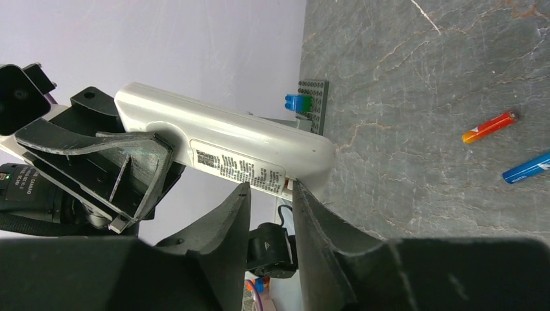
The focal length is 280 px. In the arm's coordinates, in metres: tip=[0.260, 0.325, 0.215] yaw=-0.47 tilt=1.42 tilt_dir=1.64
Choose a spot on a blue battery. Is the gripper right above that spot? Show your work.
Blue battery: pixel (537, 165)
Spot straight below the gripper: (534, 188)
Gap right in the image: about 0.009 m
Gap up in the image: about 0.016 m
Image right, in the arm's axes = (cos(yaw), sin(yaw)) = (cos(-0.47), sin(-0.47)) = (0.892, -0.453)
Image up, in the arm's axes = (-sin(yaw), cos(yaw)) = (0.453, 0.892)
Move = gap right * image right + gap up * image up = 0.009 * (0.892, -0.453) + 0.016 * (0.453, 0.892) = (0.015, 0.010) m
Target = tip + move = (0.260, 0.325) + (0.015, 0.010) = (0.275, 0.335) m
Length of the move = sqrt(0.015^2 + 0.010^2) = 0.018 m
Lined up (within 0.02 m)? 0.018 < 0.02, so yes
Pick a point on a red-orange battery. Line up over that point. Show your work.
Red-orange battery: pixel (506, 119)
Spot straight below the gripper: (534, 188)
Gap right in the image: about -0.006 m
Gap up in the image: about 0.054 m
Image right, in the arm's axes = (cos(yaw), sin(yaw)) = (cos(-0.47), sin(-0.47)) = (0.892, -0.453)
Image up, in the arm's axes = (-sin(yaw), cos(yaw)) = (0.453, 0.892)
Move = gap right * image right + gap up * image up = -0.006 * (0.892, -0.453) + 0.054 * (0.453, 0.892) = (0.019, 0.051) m
Target = tip + move = (0.260, 0.325) + (0.019, 0.051) = (0.279, 0.376) m
Length of the move = sqrt(0.019^2 + 0.051^2) = 0.054 m
Lined up already (within 0.02 m)? 0.054 >= 0.02, so no
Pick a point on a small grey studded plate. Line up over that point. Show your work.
Small grey studded plate: pixel (314, 87)
Spot straight below the gripper: (534, 188)
Gap right in the image: about -0.347 m
Gap up in the image: about 0.205 m
Image right, in the arm's axes = (cos(yaw), sin(yaw)) = (cos(-0.47), sin(-0.47)) = (0.892, -0.453)
Image up, in the arm's axes = (-sin(yaw), cos(yaw)) = (0.453, 0.892)
Move = gap right * image right + gap up * image up = -0.347 * (0.892, -0.453) + 0.205 * (0.453, 0.892) = (-0.217, 0.340) m
Target = tip + move = (0.260, 0.325) + (-0.217, 0.340) = (0.043, 0.665) m
Length of the move = sqrt((-0.217)^2 + 0.340^2) = 0.403 m
Lined up already (within 0.02 m)? 0.403 >= 0.02, so no
